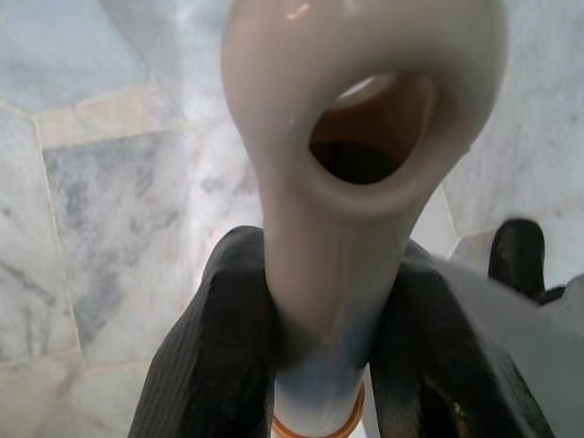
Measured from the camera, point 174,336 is 8cm away.
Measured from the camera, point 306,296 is 7cm away.
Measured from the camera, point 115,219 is 66cm away.
